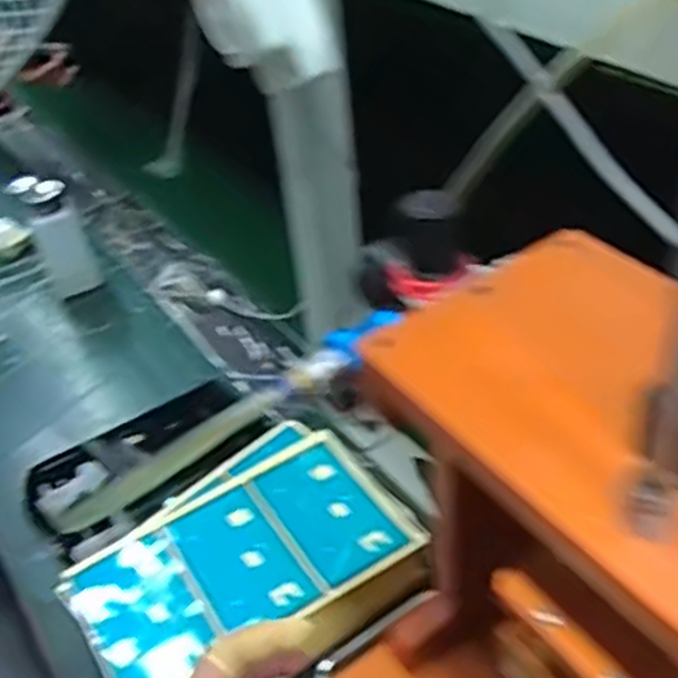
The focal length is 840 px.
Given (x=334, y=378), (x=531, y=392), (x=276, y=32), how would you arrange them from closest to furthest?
1. (x=531, y=392)
2. (x=334, y=378)
3. (x=276, y=32)

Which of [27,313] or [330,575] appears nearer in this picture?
[330,575]

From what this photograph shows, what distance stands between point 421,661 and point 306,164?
0.366m

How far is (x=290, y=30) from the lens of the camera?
1.670 ft

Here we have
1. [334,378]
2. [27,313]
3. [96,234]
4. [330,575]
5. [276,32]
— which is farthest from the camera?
[96,234]

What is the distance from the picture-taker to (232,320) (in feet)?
3.158

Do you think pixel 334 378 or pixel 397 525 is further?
pixel 397 525

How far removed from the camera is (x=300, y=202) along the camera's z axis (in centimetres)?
66.5

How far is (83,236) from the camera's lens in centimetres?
116.3

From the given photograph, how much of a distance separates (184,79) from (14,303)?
51.0cm

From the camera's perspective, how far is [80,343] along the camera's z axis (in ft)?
3.182

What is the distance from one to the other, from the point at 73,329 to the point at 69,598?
1.423 ft

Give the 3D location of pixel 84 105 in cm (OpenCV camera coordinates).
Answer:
(-40.5, -37.3, 134.3)

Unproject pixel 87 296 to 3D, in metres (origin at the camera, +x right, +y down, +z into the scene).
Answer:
(-0.306, -0.051, 1.024)

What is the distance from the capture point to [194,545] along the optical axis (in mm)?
630

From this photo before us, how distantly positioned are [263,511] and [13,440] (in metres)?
0.310

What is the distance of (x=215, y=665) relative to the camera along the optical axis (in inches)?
17.75

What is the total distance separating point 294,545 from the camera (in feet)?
2.040

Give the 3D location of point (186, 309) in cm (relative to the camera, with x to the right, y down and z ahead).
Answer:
(-18.1, -3.5, 100.2)

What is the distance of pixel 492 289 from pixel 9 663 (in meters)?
1.498

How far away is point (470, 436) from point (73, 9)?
3.418ft

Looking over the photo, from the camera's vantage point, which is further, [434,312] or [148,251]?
[148,251]

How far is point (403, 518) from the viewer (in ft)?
2.081
